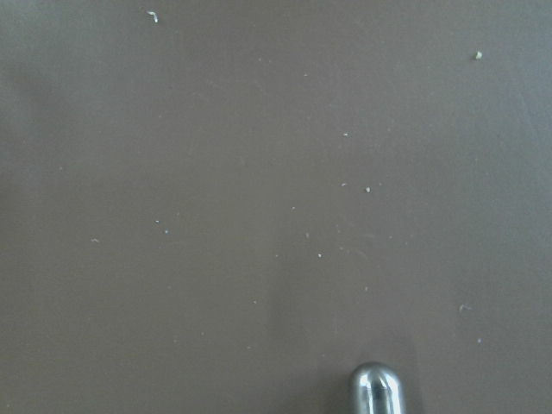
distance camera to point column 445, row 303	0.198 m
point column 395, row 286 depth	0.199 m
camera-to-point column 404, row 79 distance	0.216 m
